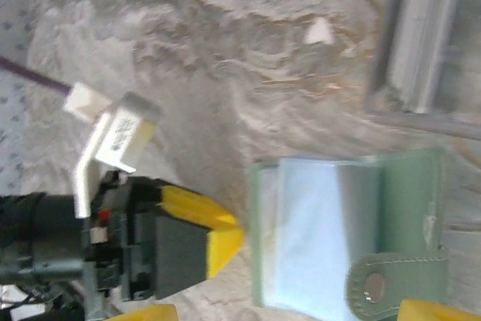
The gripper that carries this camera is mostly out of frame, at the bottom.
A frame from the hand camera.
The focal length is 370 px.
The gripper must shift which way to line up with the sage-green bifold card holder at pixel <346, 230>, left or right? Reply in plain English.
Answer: Horizontally, the sage-green bifold card holder at pixel <346, 230> is offset from the gripper to the right.
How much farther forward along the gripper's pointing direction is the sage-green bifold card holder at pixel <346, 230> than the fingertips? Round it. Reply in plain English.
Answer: Projected onto the approach axis, the distance from the fingertips to the sage-green bifold card holder at pixel <346, 230> comes to 4 inches.
